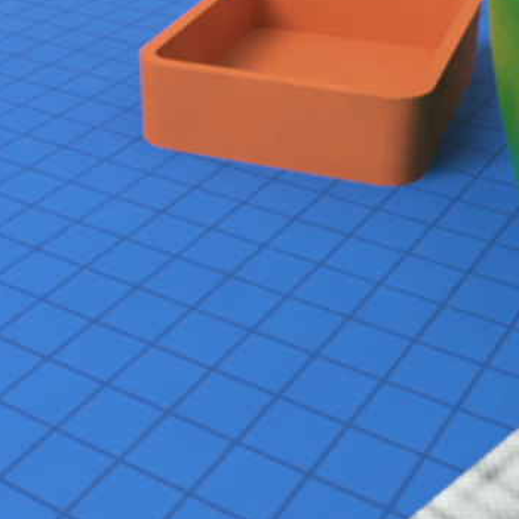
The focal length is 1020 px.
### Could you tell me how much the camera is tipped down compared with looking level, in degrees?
33°

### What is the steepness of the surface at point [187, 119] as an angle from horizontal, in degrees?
90°

